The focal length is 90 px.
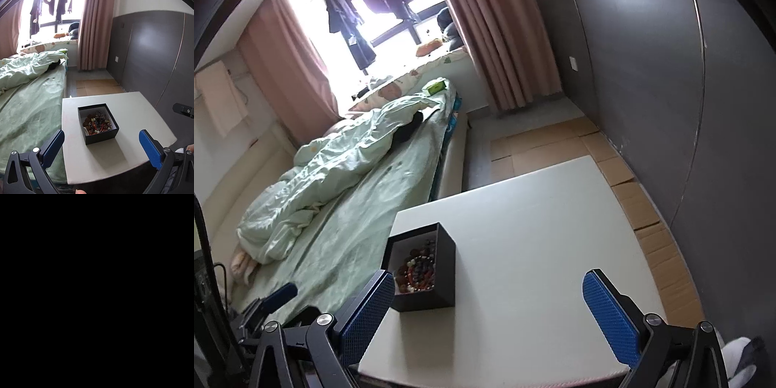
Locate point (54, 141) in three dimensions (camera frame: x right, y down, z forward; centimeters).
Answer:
(-4.4, 4.5, 7.9)

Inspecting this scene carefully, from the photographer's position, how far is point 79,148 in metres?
0.24

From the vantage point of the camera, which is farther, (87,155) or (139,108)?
(139,108)

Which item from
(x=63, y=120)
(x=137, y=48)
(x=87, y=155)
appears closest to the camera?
(x=87, y=155)

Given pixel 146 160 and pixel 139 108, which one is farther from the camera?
pixel 139 108

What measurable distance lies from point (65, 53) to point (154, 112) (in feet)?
4.52

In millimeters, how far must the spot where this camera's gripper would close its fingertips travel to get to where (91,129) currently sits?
163

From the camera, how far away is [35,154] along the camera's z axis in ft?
0.18

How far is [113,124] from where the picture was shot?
0.914 ft

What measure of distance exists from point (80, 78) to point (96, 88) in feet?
1.32

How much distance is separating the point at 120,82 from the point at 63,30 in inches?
83.62

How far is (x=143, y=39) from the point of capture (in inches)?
30.40

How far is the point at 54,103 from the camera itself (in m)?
0.40

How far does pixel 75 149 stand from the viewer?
0.24m

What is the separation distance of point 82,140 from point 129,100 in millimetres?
306

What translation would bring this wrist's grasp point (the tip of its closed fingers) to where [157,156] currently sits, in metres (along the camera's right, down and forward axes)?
(0.048, 0.007, -0.073)

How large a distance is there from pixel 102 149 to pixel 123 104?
0.24 metres

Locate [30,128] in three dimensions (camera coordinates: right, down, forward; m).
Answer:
(-0.257, 0.116, 0.270)

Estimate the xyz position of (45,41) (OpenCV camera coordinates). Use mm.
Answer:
(-1195, -1307, 1579)

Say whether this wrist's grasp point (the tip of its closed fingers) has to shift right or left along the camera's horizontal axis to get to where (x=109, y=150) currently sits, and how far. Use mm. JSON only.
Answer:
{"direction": "right", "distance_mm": 33}

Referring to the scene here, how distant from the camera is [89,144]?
0.843 feet

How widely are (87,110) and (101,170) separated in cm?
20.4

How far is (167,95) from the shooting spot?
61.3cm

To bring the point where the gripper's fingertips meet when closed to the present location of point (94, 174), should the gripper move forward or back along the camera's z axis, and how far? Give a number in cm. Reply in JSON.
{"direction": "forward", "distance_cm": 5.2}

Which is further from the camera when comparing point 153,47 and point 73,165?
point 153,47

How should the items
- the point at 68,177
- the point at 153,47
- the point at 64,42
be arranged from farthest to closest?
the point at 64,42 > the point at 153,47 > the point at 68,177

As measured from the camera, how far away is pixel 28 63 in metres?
0.82
